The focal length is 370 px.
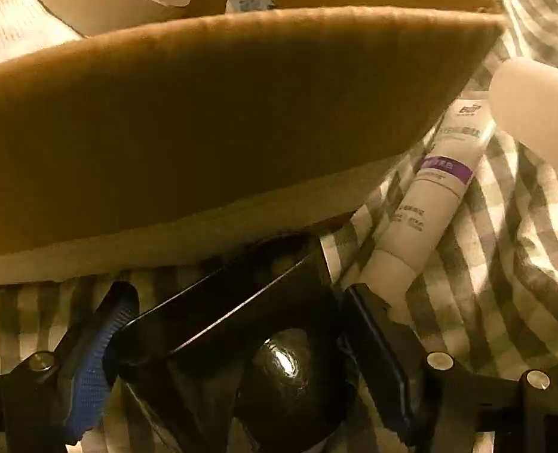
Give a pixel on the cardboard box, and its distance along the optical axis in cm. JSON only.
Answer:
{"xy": [134, 133], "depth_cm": 5.0}

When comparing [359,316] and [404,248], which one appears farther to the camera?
[404,248]

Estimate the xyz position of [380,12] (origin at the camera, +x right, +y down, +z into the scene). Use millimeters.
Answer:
(15, -29, 44)

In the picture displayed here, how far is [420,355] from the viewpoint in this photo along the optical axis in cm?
8.2

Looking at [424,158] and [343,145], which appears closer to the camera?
[343,145]

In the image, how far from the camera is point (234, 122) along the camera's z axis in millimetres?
56

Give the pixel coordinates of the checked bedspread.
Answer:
(552,324)

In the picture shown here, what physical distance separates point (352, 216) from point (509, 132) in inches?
2.94

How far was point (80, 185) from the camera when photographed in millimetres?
58

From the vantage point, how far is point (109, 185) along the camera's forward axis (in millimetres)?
61

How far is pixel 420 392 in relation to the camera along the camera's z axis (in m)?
0.07

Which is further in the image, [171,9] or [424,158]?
[424,158]

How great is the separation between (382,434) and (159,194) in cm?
9.6

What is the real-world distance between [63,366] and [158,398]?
1.09 inches

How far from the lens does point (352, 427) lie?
0.339 feet

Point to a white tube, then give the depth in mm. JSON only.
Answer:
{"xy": [433, 193], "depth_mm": 142}

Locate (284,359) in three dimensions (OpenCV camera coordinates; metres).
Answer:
(0.002, 0.036, 0.095)

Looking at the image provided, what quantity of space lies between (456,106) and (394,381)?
14.2cm

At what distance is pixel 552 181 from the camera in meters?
0.13

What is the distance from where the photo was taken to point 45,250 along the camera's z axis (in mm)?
79
